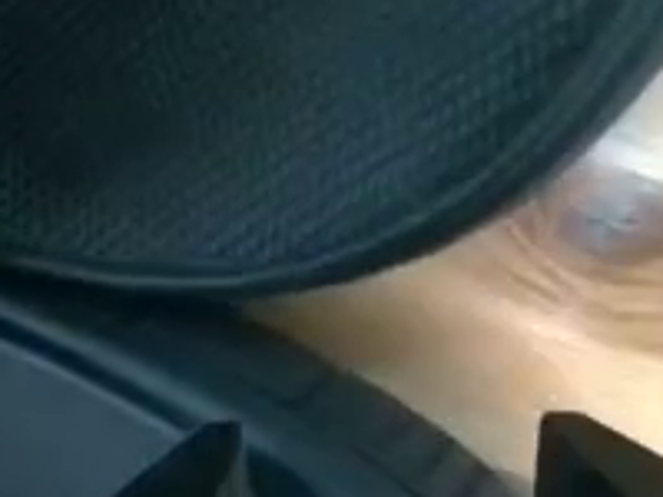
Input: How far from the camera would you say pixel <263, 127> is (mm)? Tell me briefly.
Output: The estimated depth of pixel <263, 127> from the camera is 103 millimetres.
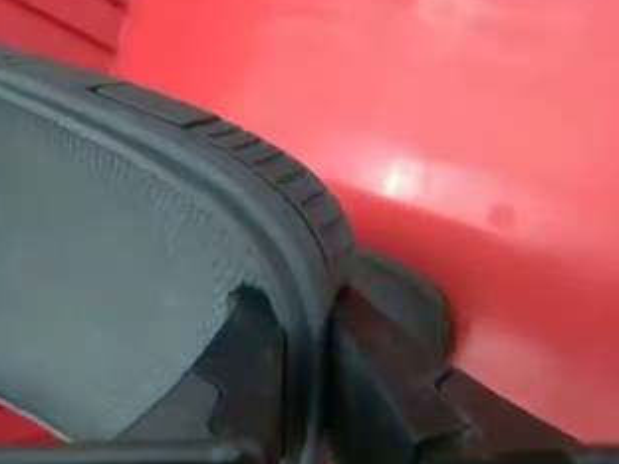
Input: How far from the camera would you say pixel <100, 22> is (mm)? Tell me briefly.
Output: The estimated depth of pixel <100, 22> from the camera is 417 millimetres.
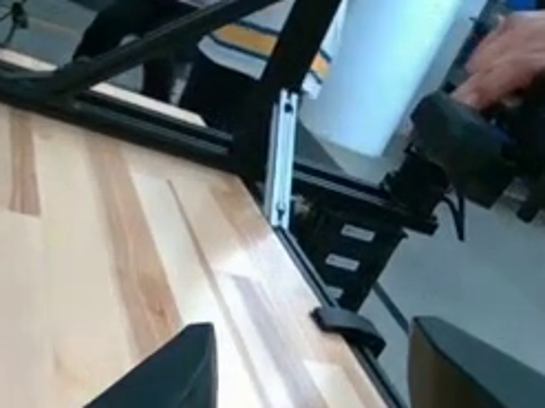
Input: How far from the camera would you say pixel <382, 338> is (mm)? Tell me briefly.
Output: The estimated depth of pixel <382, 338> from the camera is 568 millimetres.
